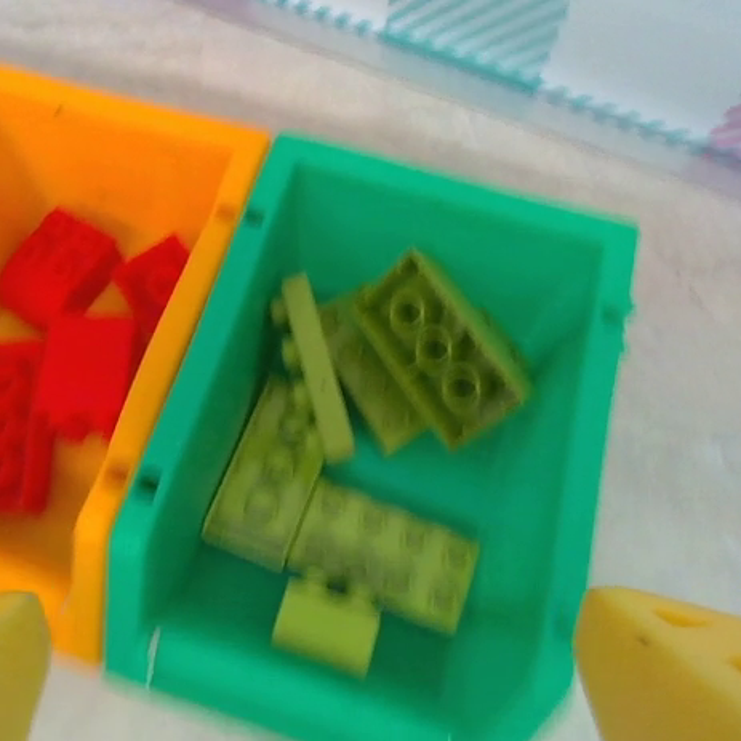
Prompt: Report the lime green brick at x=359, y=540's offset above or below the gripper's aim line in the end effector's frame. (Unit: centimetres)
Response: Go 7.6 centimetres down.

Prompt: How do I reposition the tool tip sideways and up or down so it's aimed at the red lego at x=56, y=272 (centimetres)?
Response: 10.1 centimetres to the left and 0.1 centimetres up.

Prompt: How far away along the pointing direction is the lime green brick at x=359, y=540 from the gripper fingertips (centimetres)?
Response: Around 11.0 centimetres forward.

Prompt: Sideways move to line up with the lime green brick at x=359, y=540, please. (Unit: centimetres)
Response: Roughly 1.9 centimetres to the right.

